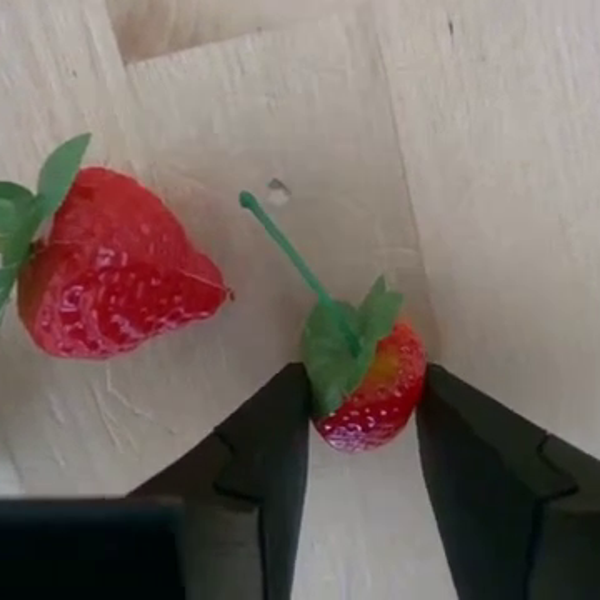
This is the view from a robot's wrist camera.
Suppose the picture is mirrored top-to-bottom. Is the larger strawberry at (110, 264) then to the left or right of the small strawberry at (365, 387)?
Options: left | right
Answer: left
Suppose you stand behind the camera facing the same way. Which shoulder, left or right, is the larger strawberry at (110, 264) farther from?
Options: right | left
Answer: right
